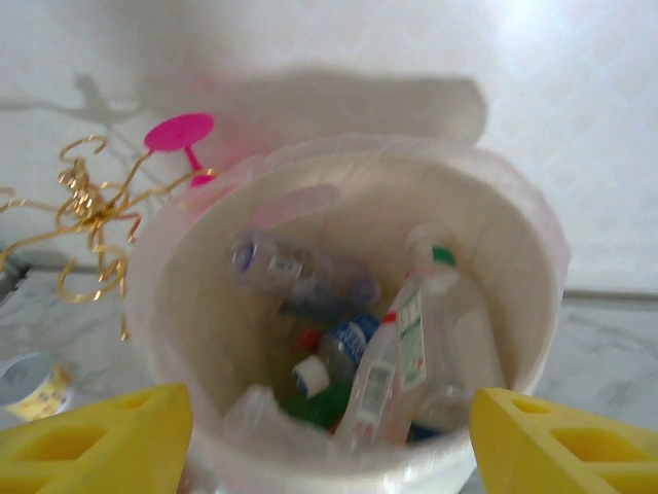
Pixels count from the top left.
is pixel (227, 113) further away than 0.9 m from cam No
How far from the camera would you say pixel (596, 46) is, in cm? 34.5
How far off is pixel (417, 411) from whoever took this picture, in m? 0.251
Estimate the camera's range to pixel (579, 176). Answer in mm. 440
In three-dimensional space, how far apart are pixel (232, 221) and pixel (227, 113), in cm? 17.8
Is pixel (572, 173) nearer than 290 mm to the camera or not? No
